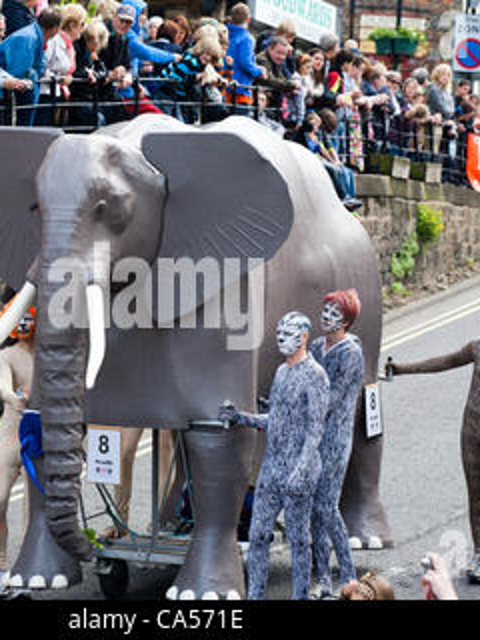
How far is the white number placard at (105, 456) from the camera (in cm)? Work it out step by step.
Opposite edges: (103, 427), (102, 484)
Physical size ≈ 34.0 cm
Size in the image = sqrt((103 - 102)^2 + (484 - 427)^2) = 57 px
Focal length ≈ 1710 px
Distance = focal length * physical size / size in the image = 1710 * 34.0 / 57 = 1020.0 cm
